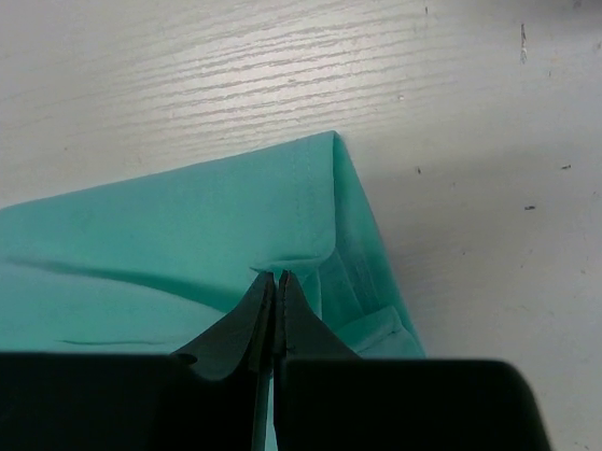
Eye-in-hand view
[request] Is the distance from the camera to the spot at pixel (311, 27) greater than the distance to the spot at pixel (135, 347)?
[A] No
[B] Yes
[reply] A
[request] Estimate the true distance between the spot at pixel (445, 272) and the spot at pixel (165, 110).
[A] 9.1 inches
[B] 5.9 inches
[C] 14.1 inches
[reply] B
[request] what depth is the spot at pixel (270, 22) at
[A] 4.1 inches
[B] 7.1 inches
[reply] B
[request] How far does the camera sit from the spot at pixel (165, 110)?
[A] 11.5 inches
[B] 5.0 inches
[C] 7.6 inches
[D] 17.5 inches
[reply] C
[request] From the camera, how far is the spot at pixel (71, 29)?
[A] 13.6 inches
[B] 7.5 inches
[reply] B
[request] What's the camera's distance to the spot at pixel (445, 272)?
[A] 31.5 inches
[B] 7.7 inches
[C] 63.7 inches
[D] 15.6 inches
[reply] B
